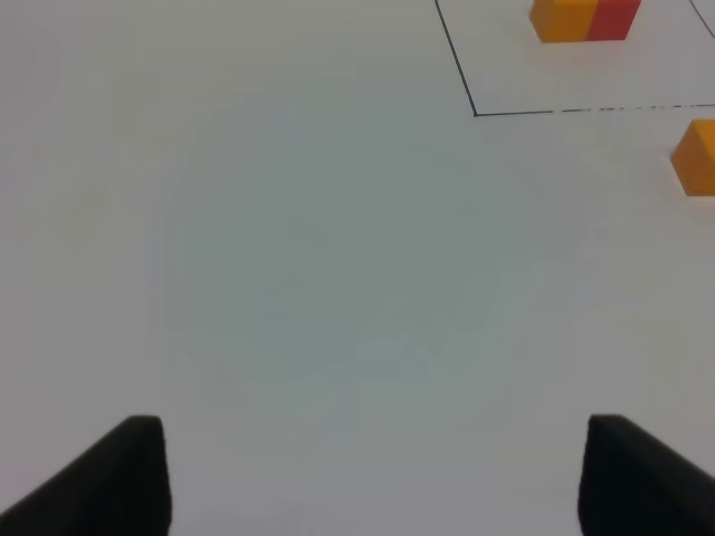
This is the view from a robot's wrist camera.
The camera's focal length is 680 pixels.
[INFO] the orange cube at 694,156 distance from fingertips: 44 cm.
